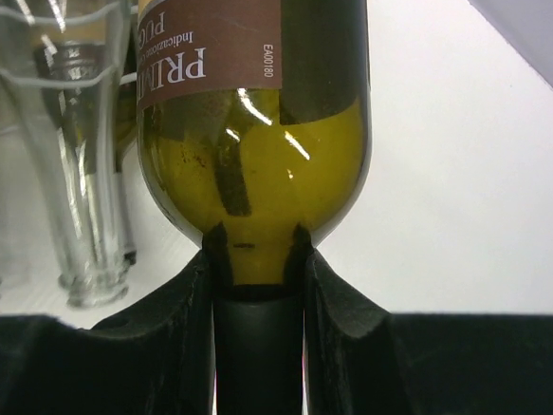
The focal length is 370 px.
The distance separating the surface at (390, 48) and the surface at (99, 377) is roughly 0.432 m.
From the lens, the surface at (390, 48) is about 0.404 m away.
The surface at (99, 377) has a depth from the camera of 0.049 m.
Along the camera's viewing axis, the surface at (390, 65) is 0.403 m out.
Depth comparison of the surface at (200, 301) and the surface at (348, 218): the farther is the surface at (348, 218).
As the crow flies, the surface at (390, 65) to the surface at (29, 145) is 0.355 m.
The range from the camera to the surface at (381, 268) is 0.388 m.
